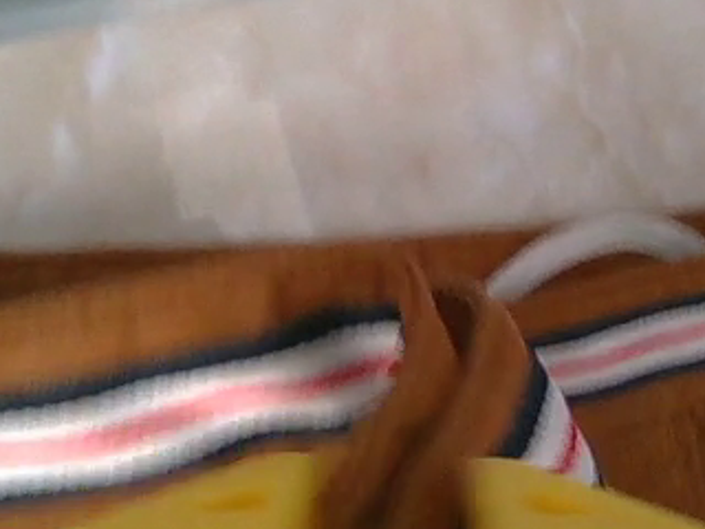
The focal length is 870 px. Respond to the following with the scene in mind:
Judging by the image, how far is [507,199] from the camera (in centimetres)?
21.2

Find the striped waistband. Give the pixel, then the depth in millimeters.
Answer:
(29, 419), 132 millimeters

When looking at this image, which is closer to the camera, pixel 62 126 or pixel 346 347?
pixel 346 347

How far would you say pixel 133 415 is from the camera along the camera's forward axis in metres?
0.135

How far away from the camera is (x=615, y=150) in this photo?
220 mm

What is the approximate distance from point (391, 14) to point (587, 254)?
0.075 meters

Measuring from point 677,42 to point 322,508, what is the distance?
0.181 m

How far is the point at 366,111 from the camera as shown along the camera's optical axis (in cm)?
20.0

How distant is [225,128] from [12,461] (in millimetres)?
86

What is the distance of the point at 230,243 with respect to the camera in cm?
19.3

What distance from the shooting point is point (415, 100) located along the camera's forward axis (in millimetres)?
204

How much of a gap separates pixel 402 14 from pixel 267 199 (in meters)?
0.054

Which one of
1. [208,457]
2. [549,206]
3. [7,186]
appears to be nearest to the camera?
[208,457]

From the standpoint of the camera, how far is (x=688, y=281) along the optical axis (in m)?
0.205

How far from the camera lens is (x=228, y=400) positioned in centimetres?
13.8

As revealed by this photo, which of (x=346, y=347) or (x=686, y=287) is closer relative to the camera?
(x=346, y=347)

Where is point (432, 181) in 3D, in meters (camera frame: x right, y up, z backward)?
(0.019, 0.020, -0.206)

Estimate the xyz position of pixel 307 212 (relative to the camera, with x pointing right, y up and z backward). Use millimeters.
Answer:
(-10, 12, -198)
